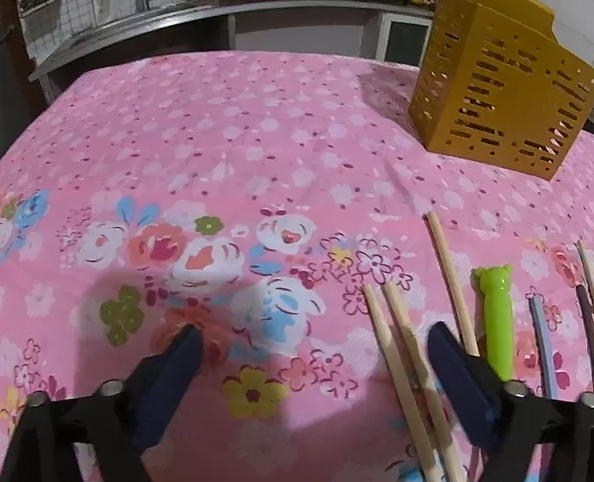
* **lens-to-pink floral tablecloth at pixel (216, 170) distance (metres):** 0.191
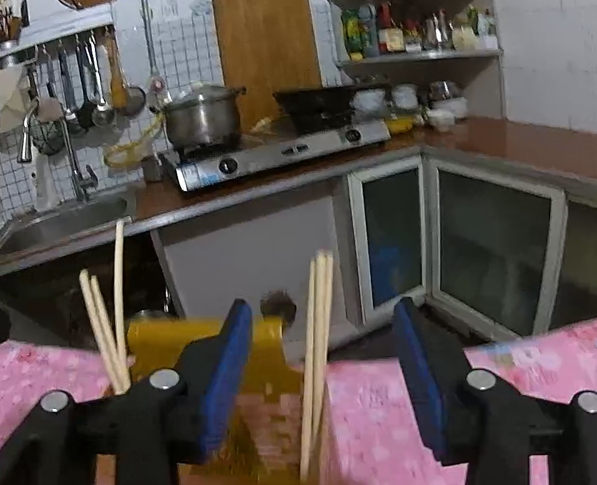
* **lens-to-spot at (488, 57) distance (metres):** 1.416
